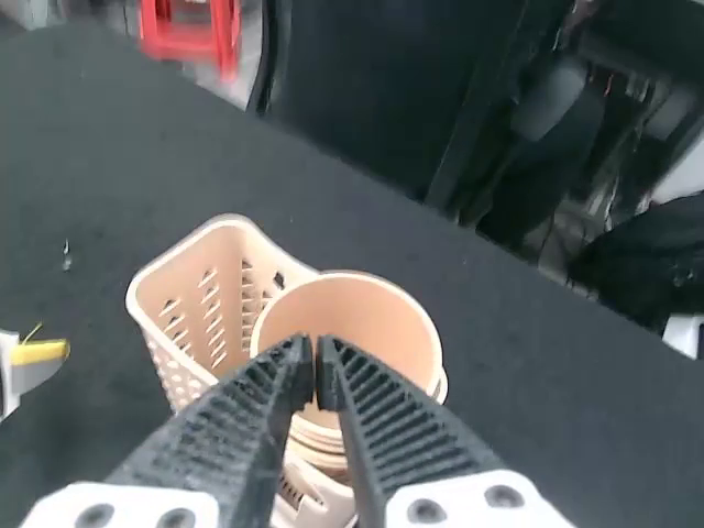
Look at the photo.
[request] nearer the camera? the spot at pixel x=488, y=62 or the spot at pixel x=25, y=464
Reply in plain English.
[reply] The spot at pixel x=25, y=464 is in front.
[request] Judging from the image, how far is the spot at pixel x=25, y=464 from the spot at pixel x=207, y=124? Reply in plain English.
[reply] Roughly 13.6 inches.
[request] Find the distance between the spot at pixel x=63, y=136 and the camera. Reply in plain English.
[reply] Depth: 19.2 inches.
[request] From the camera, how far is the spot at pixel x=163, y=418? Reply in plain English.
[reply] That's 13.9 inches.
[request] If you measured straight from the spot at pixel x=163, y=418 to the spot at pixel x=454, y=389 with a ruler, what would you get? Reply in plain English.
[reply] roughly 8.7 inches
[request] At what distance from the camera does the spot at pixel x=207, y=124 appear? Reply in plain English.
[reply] The depth is 20.6 inches.
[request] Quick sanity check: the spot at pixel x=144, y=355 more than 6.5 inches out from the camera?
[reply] Yes
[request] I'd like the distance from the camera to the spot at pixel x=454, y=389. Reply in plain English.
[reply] About 15.7 inches.
